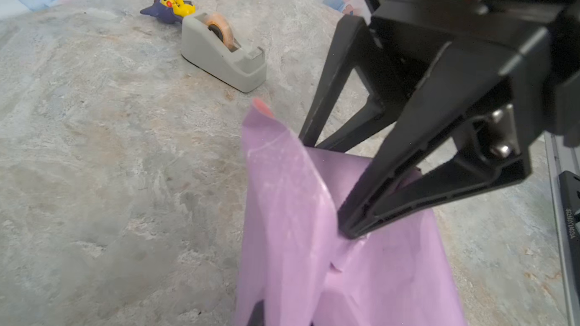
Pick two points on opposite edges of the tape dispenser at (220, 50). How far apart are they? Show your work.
Real span: about 12.6 cm
Edge pixels: (183, 20), (261, 84)
Span in pixels = sqrt((261 - 183)^2 + (84 - 20)^2) = 101 px
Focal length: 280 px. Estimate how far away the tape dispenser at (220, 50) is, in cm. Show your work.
Distance from the camera = focal length * real span / span in pixels = 280 * 12.6 / 101 = 34.9 cm
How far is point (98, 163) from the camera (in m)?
0.267
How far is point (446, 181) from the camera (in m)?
0.123
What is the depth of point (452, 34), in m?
0.098
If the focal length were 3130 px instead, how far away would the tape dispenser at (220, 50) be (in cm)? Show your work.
Distance from the camera = focal length * real span / span in pixels = 3130 * 12.6 / 101 = 390.5 cm
